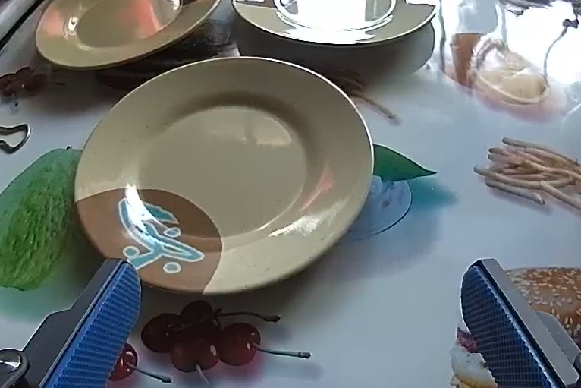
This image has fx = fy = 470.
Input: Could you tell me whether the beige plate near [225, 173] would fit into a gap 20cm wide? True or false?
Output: True
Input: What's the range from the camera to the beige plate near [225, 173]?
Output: 0.230m
